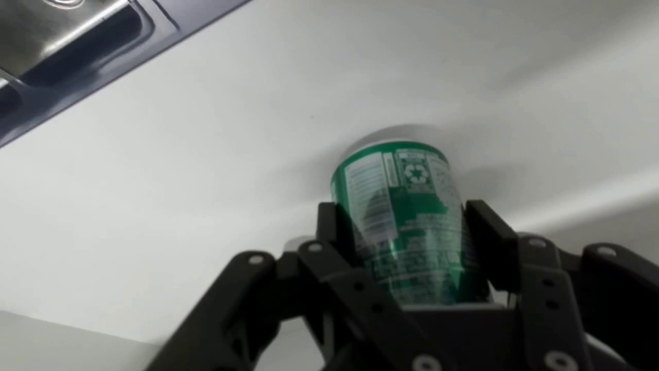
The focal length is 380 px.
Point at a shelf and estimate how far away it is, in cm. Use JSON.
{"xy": [196, 180], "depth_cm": 18.9}
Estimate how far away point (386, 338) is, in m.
0.075
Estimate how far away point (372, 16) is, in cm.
13.0
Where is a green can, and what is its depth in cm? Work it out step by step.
Location: (396, 177)
Opposite edges: (354, 242), (462, 211)
Apparent size = √((462 - 354)² + (242 - 211)²) = 112 px
Physical size ≈ 4.4 cm
Depth = focal length × physical size / apparent size = 380 × 4.4 / 112 = 14.9 cm
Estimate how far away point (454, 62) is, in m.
0.148
